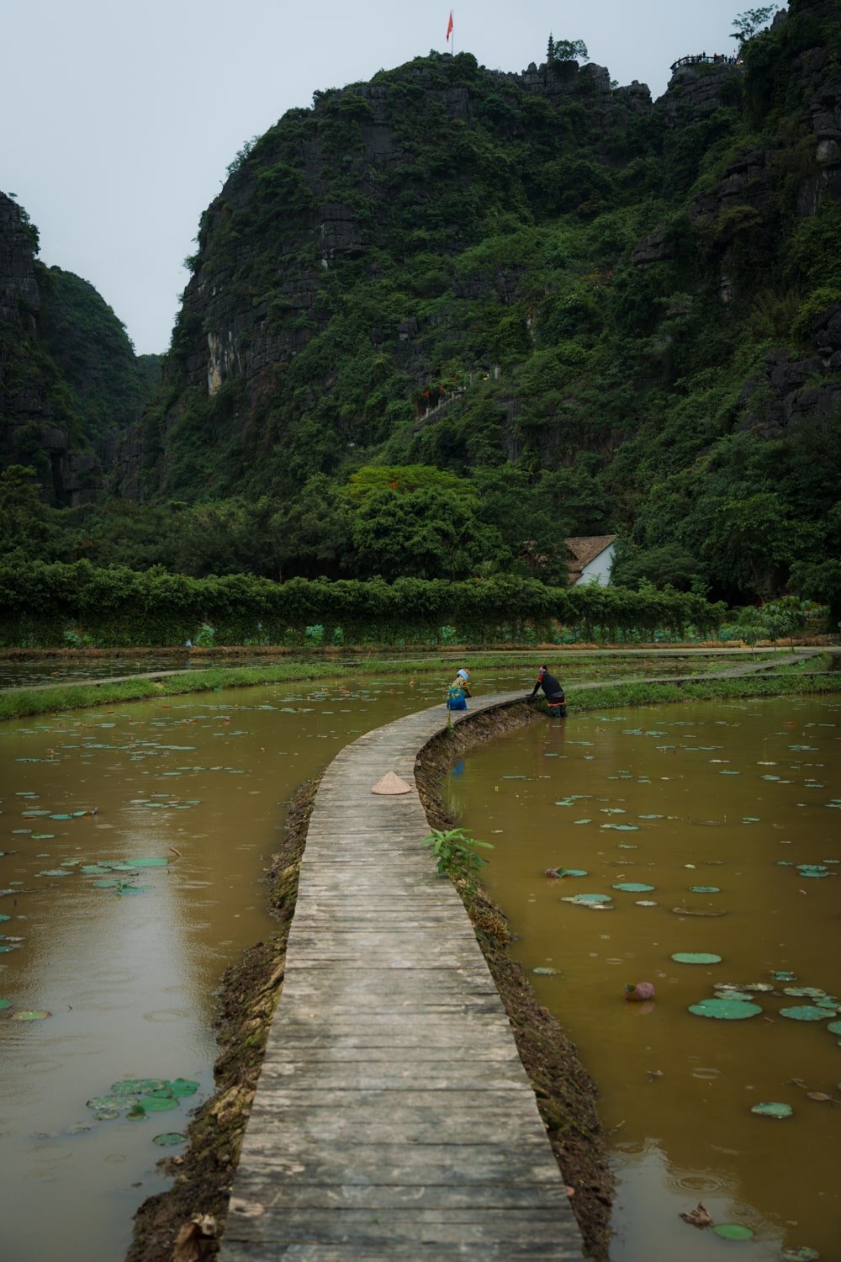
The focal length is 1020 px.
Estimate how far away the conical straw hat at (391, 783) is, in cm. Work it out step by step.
Edges: (372, 788), (411, 787)
True size ≈ 33.1 cm
Size in pixels = √((411 − 372)² + (788 − 787)²) = 39 px
Depth = focal length × true size ÷ size in pixels = 1020 × 33.1 ÷ 39 = 865.7 cm
